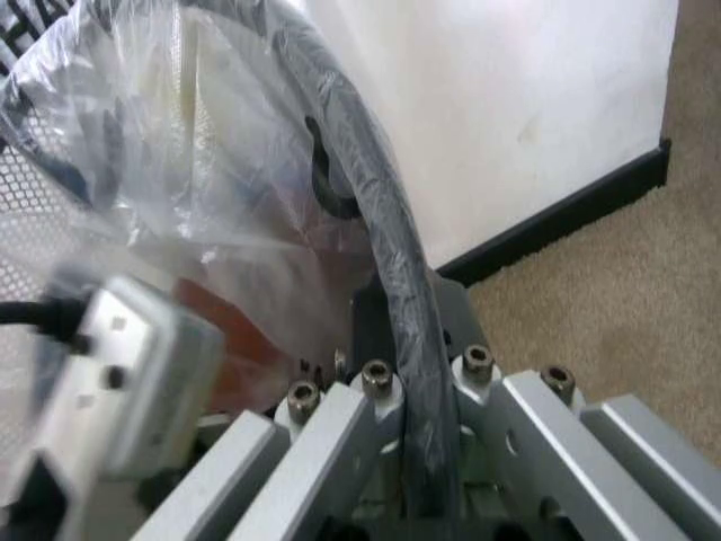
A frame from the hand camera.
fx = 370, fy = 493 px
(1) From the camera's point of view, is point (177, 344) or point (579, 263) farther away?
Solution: That would be point (579, 263).
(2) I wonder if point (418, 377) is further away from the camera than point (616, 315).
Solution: no
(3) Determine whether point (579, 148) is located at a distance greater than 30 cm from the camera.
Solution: yes
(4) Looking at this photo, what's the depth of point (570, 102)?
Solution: 43.8 cm from the camera.
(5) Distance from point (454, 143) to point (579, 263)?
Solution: Looks like 23.0 cm.
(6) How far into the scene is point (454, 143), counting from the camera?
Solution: Looks like 44.2 cm.
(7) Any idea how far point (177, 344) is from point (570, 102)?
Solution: Around 48.3 cm.
